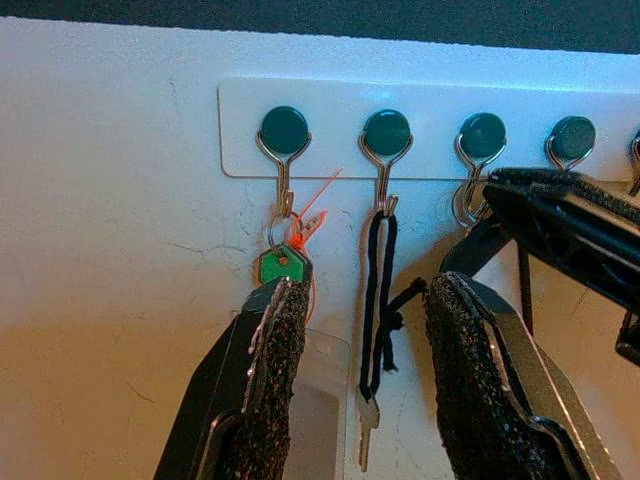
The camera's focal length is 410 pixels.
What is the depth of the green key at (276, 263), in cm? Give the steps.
True size ≈ 1.7 cm
Endpoints: (259, 264), (309, 262)
Apparent size = √((309 − 259)² + (264 − 262)²) = 50 px
Depth = focal length × true size ÷ apparent size = 410 × 1.7 ÷ 50 = 13.9 cm
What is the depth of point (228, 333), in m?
0.081
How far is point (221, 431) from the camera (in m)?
0.063
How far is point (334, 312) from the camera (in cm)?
14.7
